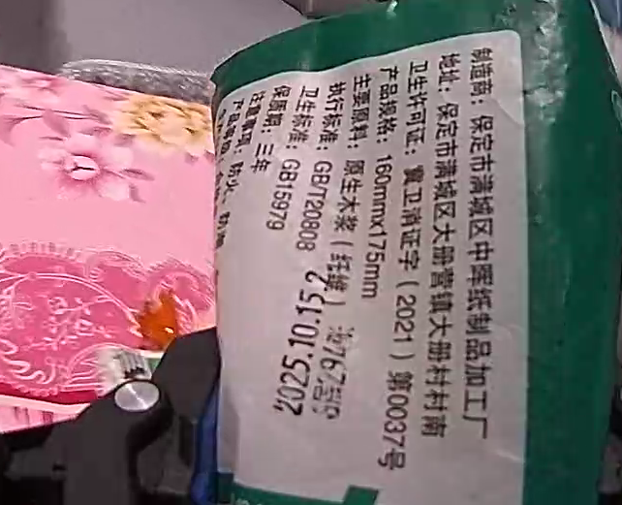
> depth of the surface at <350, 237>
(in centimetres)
8.7 cm.
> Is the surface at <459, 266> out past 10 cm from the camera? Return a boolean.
False
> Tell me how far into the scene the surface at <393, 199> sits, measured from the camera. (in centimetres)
8.5 cm.
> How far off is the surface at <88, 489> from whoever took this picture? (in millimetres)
69 mm.
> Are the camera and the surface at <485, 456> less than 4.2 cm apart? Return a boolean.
False
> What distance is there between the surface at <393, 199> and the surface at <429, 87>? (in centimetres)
1.8 cm.
